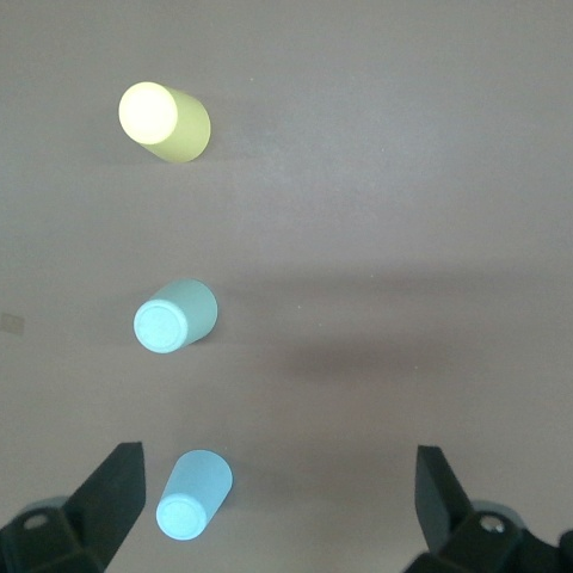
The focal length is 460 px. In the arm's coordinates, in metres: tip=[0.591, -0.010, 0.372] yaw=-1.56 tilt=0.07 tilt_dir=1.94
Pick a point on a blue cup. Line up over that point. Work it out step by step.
Blue cup: pixel (199, 482)
Spot straight below the gripper: (323, 294)
Gap right in the picture ≈ -0.140 m
Gap up in the picture ≈ -0.211 m
Picture right, in the arm's axes = (cos(yaw), sin(yaw)) = (cos(-1.56), sin(-1.56)) = (0.011, -1.000)
Picture up, in the arm's axes = (-sin(yaw), cos(yaw)) = (1.000, 0.011)
Move = gap right * picture right + gap up * picture up = -0.140 * (0.011, -1.000) + (-0.211) * (1.000, 0.011) = (-0.213, 0.138) m
Goal = tip + move = (0.591, -0.010) + (-0.213, 0.138) = (0.378, 0.128) m
Distance to move = sqrt((-0.213)^2 + 0.138^2) = 0.254 m
Lined up to begin with (within 0.02 m)? 0.254 >= 0.02, so no
